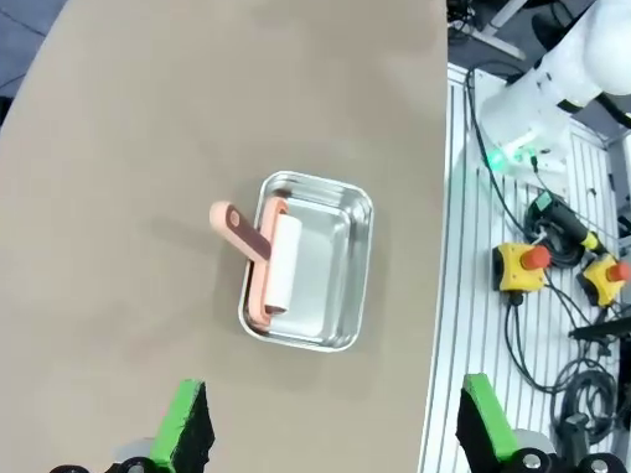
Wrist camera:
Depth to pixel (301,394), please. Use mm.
Around 478 mm

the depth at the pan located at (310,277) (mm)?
Around 518 mm

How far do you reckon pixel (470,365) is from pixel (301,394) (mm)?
Around 348 mm

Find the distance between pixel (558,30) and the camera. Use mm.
Around 2035 mm

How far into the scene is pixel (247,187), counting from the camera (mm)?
Around 528 mm

